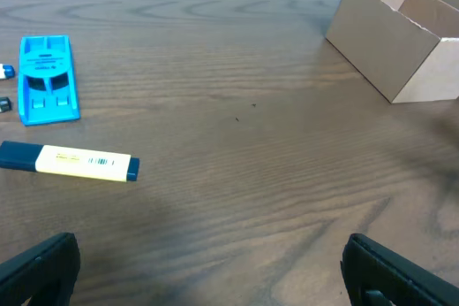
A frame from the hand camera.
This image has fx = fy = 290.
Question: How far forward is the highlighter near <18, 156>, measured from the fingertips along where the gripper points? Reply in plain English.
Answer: Measured along the approach axis, the fingertips are short of the highlighter near <18, 156> by 14 centimetres.

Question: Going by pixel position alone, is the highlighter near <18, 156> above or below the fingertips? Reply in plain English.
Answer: In the 2D image, the highlighter near <18, 156> is above the fingertips.

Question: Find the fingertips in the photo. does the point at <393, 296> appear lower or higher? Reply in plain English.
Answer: In the photo, the point at <393, 296> appears lower than the fingertips.

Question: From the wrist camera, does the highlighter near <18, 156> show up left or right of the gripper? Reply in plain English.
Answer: The highlighter near <18, 156> lies to the gripper's left.

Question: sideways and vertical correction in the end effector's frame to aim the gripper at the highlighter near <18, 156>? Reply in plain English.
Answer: To center the highlighter near <18, 156> on the tool axis, the gripper moves 16 centimetres to the left and 4 centimetres down.

